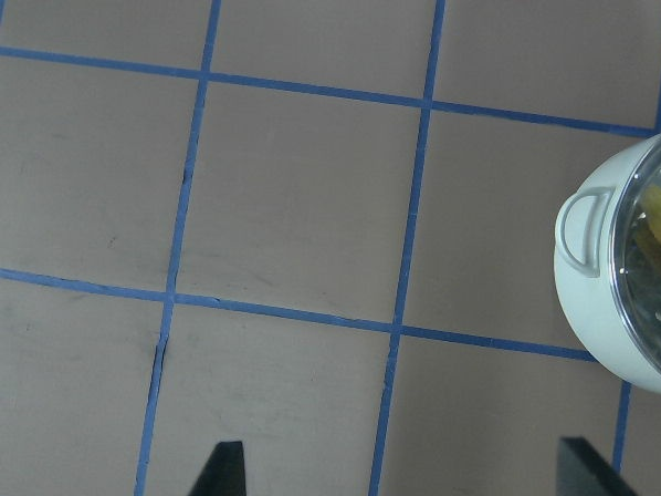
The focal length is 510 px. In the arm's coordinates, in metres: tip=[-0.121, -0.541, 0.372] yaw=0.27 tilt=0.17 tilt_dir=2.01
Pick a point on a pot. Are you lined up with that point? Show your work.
Pot: at (602, 311)
Where the gripper would land: (379, 343)
Offset right in the picture ≈ 0.181 m
Offset up in the picture ≈ 0.034 m
Picture right, in the arm's axes = (cos(yaw), sin(yaw)) = (cos(0.27), sin(0.27)) = (0.964, 0.267)
Picture up, in the arm's axes = (-sin(yaw), cos(yaw)) = (-0.267, 0.964)
Move = offset right * picture right + offset up * picture up = 0.181 * (0.964, 0.267) + 0.034 * (-0.267, 0.964) = (0.165, 0.081) m
New position = tip + move = (-0.121, -0.541) + (0.165, 0.081) = (0.044, -0.460) m
Length of the move = sqrt(0.165^2 + 0.081^2) = 0.184 m
Lined up (within 0.02 m)? 0.184 >= 0.02, so no
